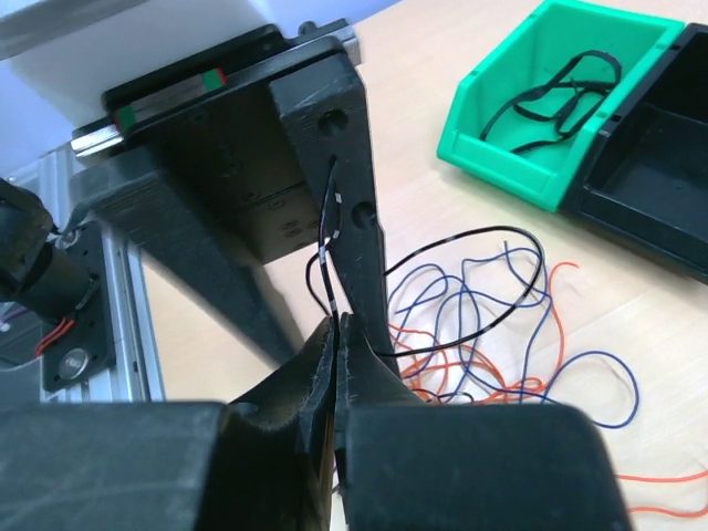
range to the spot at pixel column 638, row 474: 26.8 centimeters
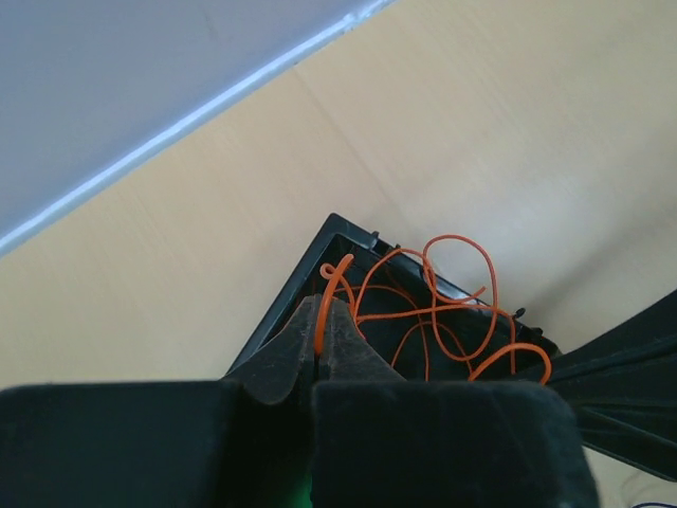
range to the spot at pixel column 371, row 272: 28.3 centimeters
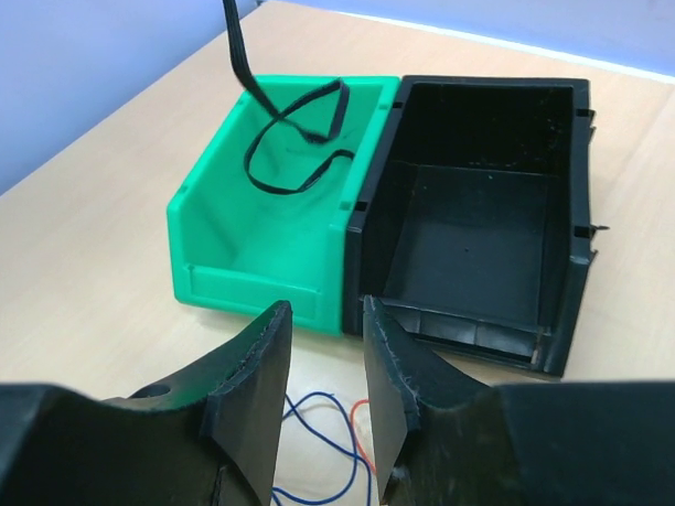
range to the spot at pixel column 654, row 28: 35.1 centimeters
